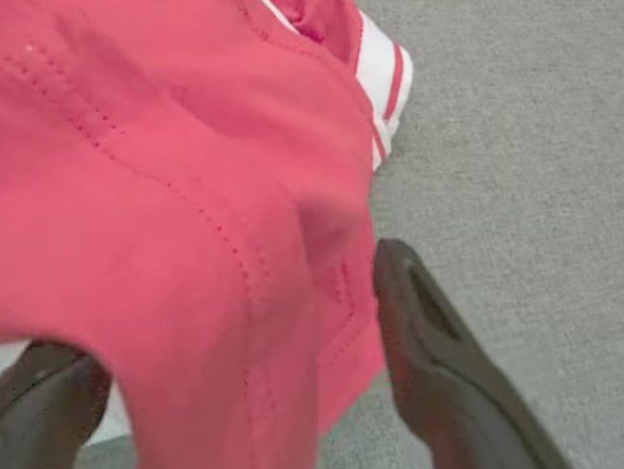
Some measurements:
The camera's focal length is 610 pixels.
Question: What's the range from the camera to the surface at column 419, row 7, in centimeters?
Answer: 35.3 cm

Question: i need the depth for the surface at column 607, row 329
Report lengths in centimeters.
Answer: 32.2 cm

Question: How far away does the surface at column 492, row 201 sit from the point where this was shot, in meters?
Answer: 0.323 m

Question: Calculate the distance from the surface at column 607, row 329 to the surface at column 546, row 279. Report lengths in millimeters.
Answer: 38 mm

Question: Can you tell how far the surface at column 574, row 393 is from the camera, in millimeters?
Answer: 299 mm

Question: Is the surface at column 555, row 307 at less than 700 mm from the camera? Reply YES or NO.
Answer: YES

